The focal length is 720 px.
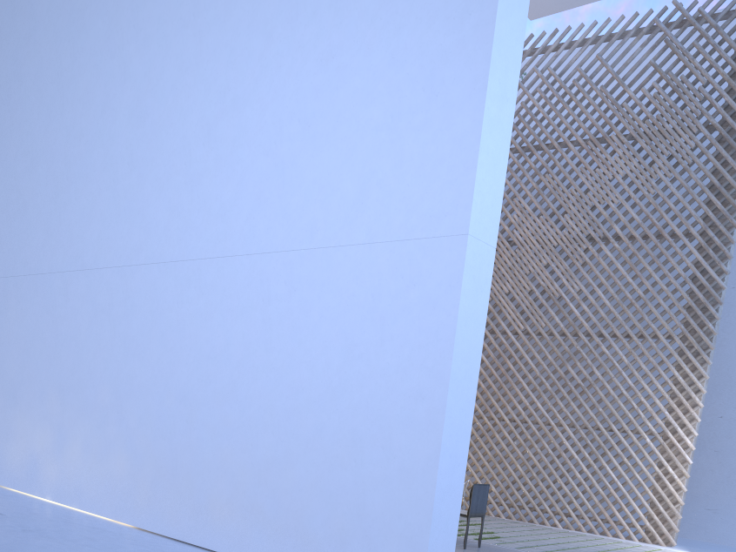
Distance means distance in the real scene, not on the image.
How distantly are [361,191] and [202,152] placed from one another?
107cm

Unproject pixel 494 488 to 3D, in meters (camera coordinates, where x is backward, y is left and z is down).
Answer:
(-6.51, -1.19, 1.87)

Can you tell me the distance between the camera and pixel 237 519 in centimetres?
325

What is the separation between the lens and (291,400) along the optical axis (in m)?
3.17

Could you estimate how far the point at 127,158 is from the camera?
14.1ft

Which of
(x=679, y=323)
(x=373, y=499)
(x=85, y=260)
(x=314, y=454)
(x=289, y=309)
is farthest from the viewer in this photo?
(x=679, y=323)

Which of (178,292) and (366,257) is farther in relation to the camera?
(178,292)

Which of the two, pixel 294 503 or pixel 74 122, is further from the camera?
pixel 74 122

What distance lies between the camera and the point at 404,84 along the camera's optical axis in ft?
10.2

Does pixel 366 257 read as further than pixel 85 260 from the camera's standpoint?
No

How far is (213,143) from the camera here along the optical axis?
12.5ft

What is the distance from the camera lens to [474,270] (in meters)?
2.79

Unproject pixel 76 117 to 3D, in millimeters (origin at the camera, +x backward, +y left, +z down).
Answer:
(-4698, 1634, -809)

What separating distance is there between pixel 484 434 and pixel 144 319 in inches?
147

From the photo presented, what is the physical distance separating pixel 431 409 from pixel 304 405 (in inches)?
26.5

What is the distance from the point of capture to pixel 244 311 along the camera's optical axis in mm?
3476

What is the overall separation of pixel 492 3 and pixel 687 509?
5.28 metres

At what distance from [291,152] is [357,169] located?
0.40m

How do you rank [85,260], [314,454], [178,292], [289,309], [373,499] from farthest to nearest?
1. [85,260]
2. [178,292]
3. [289,309]
4. [314,454]
5. [373,499]

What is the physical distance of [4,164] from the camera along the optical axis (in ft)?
17.3

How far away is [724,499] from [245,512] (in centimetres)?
501

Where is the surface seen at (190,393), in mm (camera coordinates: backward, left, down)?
(-3633, 882, 552)

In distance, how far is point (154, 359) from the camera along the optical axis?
3881 mm
